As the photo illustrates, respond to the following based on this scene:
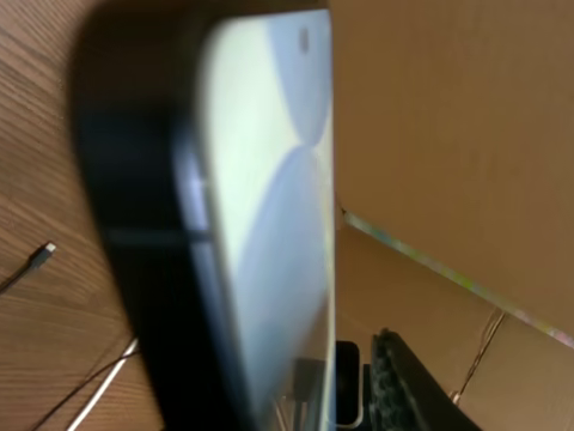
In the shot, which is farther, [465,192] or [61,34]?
[465,192]

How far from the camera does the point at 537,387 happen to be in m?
0.779

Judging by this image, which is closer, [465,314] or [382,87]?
[382,87]

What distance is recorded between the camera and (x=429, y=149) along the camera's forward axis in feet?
1.832

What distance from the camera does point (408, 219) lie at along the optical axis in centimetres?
80.9

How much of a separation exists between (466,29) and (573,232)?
327 millimetres

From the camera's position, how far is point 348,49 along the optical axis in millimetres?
499

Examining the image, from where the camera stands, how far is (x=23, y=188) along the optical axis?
1.305 ft

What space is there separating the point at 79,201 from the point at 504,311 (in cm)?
87.6

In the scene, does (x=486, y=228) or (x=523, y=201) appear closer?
(x=523, y=201)

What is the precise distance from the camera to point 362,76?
0.521 m

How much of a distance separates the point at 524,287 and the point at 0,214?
0.813 m

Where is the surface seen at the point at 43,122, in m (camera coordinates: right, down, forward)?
(-0.230, -0.088, 0.384)

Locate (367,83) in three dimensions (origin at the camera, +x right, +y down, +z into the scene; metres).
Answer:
(0.112, -0.183, 0.530)

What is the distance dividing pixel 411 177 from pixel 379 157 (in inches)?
2.62

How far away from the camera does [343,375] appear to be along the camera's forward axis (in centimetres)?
19.9

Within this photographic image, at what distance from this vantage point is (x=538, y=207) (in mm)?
504

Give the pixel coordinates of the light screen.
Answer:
(267, 216)

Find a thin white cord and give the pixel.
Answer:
(89,405)
